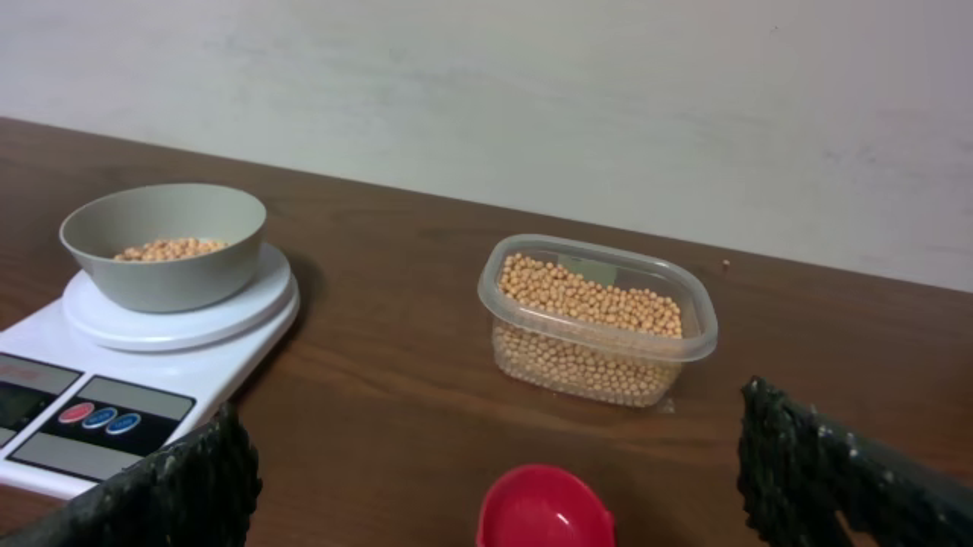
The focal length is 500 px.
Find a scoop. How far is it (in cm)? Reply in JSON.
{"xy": [541, 511], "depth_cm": 25.2}
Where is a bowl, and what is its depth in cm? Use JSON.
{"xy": [204, 211], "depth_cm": 37.7}
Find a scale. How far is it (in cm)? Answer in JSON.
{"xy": [119, 374], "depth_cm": 28.9}
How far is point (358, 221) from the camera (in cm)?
54.6
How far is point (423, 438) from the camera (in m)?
0.304
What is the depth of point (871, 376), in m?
0.414
